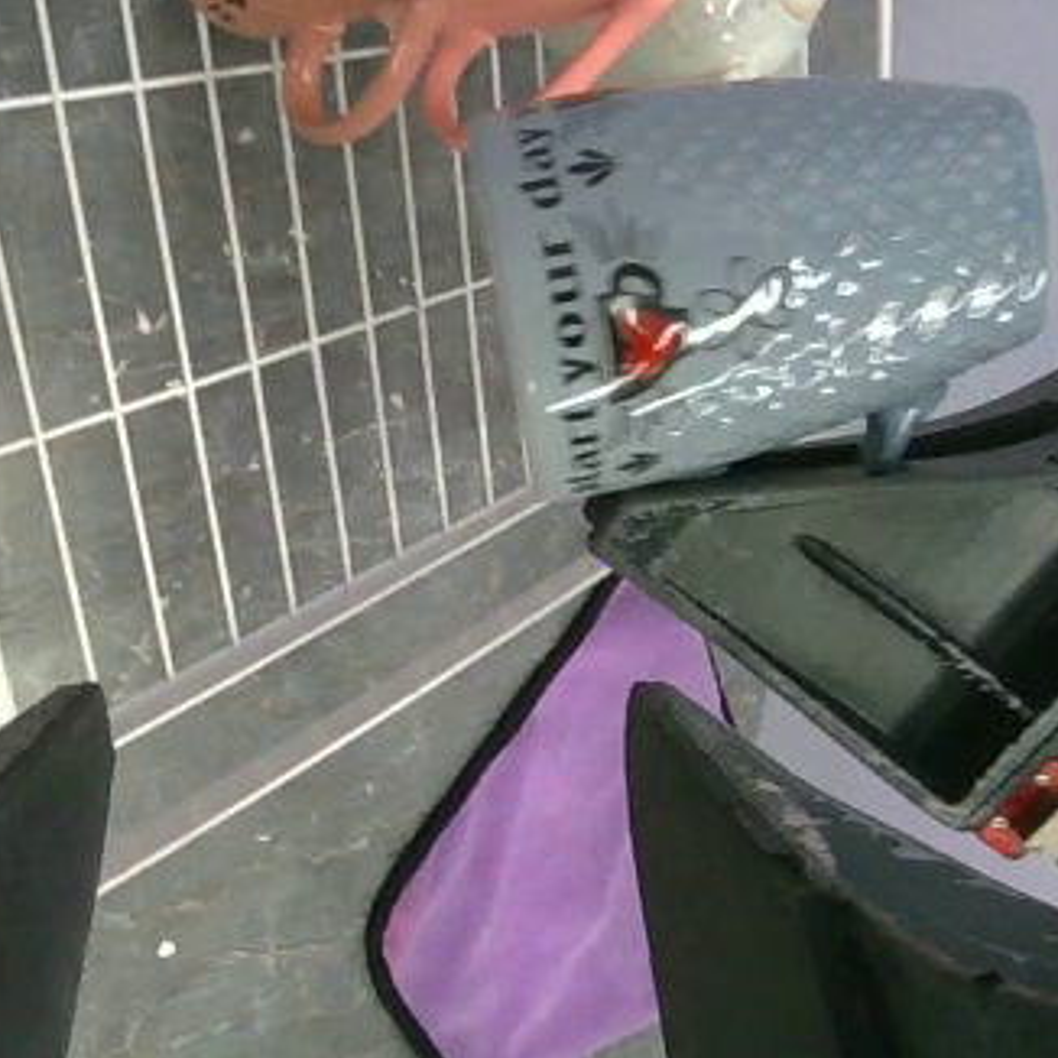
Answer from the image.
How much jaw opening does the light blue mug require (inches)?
2 inches
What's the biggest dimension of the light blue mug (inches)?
3 inches
